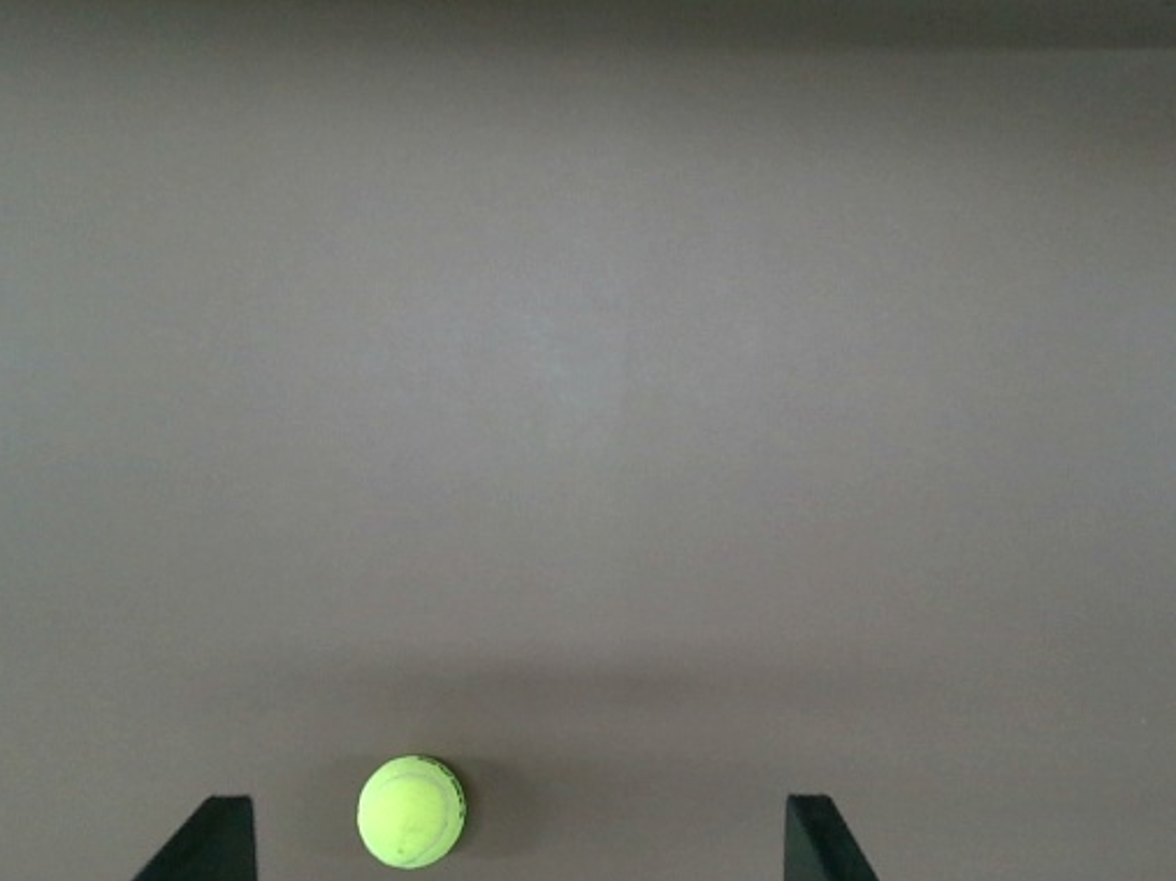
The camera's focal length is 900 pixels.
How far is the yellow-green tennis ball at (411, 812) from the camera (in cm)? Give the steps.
Physical size: about 6.5 cm
Edge pixels: (411, 756), (411, 868)
Apparent size = 868 - 756 = 112 px
Depth = focal length * physical size / apparent size = 900 * 6.5 / 112 = 52.2 cm
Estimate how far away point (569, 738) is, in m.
0.595
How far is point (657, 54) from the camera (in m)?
0.597
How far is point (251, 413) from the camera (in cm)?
59.6
